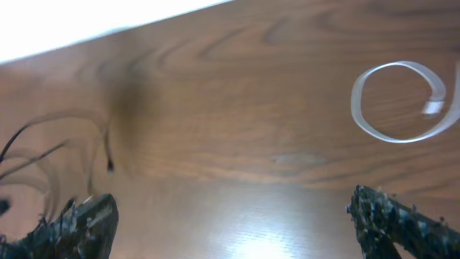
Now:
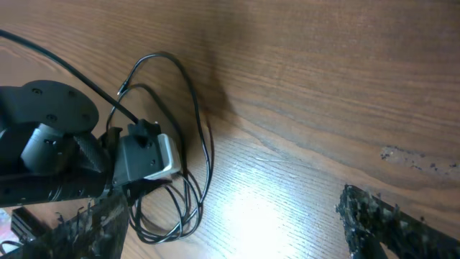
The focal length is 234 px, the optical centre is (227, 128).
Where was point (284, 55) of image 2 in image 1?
[205, 116]
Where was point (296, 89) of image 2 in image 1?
[216, 134]
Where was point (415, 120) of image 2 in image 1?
[281, 134]
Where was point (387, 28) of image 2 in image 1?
[252, 89]
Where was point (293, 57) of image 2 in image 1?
[210, 116]
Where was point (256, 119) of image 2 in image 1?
[198, 159]
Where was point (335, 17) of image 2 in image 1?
[226, 89]
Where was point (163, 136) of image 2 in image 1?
moved
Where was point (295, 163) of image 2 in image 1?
[228, 181]
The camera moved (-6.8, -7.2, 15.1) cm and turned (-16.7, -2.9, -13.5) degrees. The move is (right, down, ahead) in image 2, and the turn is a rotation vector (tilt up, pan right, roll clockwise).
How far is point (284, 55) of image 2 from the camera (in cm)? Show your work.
Same point in image 1: (205, 116)
Lens distortion: small
With the camera's turn undone = (205, 116) rotated by (16.7, 2.9, 13.5) degrees = (228, 41)
Parallax in x = 228 - 284 = -56 px
Pixels from centre = 228 - 227 = 1 px
Depth = (focal length * move right - pixels from centre * move ahead) / parallax = (234 * (-6.8) - 1 * 15.1) / (-56) = (-1591.2 - 15.1) / (-56) = -1606.3 / (-56) = 28.7 cm
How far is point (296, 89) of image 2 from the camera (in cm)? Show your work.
Same point in image 1: (216, 134)
Lens distortion: small
With the camera's turn undone = (216, 134) rotated by (16.7, 2.9, 13.5) degrees = (235, 64)
Parallax in x = 235 - 296 = -61 px
Pixels from centre = 235 - 227 = 8 px
Depth = (focal length * move right - pixels from centre * move ahead) / parallax = (234 * (-6.8) - 8 * 15.1) / (-61) = (-1591.2 - 120.8) / (-61) = -1712 / (-61) = 28.1 cm
